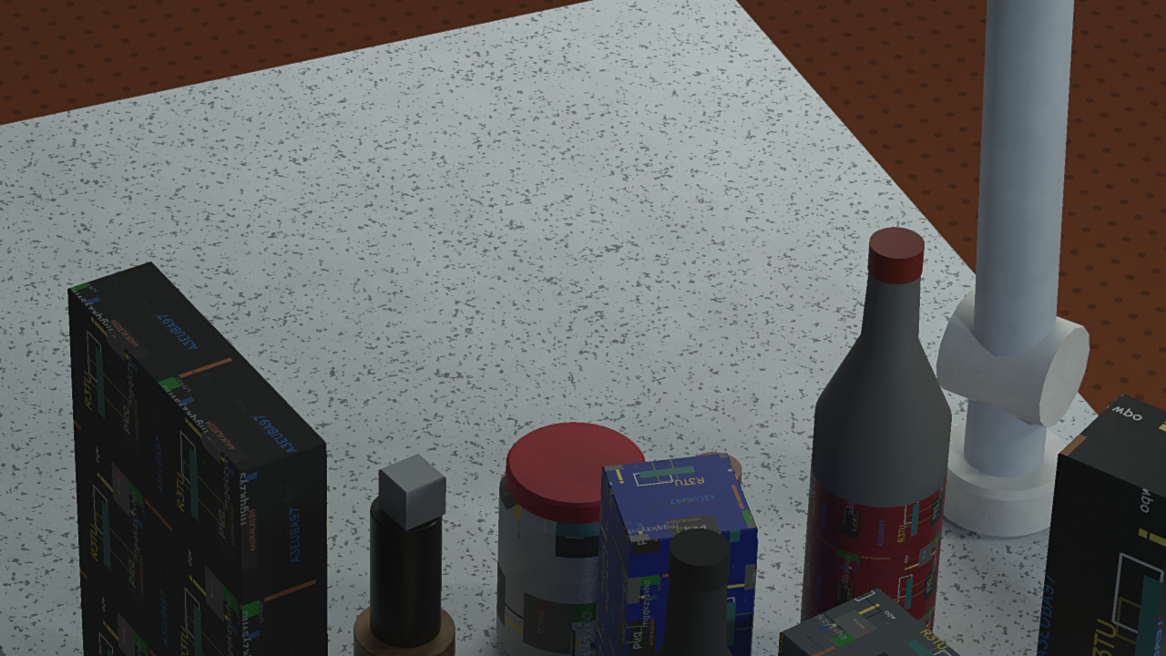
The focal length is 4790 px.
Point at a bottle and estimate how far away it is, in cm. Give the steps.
Position in the image: (880, 451)
Edges: (814, 422), (950, 432)
Size in pixels = sqrt((950 - 814)^2 + (432 - 422)^2) = 136 px
Actual size: about 7.5 cm
Distance from the camera = focal length * actual size / size in pixels = 4790 * 7.5 / 136 = 264.2 cm
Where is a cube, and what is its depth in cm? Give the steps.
Position in the image: (412, 492)
Edges: (399, 461), (425, 522)
Size in pixels = sqrt((425 - 399)^2 + (522 - 461)^2) = 66 px
Actual size: about 3.7 cm
Distance from the camera = focal length * actual size / size in pixels = 4790 * 3.7 / 66 = 268.5 cm
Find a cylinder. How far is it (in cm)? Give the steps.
Position in the image: (404, 580)
Edges: (370, 571), (441, 571)
Size in pixels = 441 - 370 = 71 px
Actual size: about 3.9 cm
Distance from the camera = focal length * actual size / size in pixels = 4790 * 3.9 / 71 = 263.1 cm
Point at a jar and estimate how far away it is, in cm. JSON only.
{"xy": [553, 537], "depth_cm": 268.4}
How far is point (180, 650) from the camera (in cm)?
256.7
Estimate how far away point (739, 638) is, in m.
2.569
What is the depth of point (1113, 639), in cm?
263.5
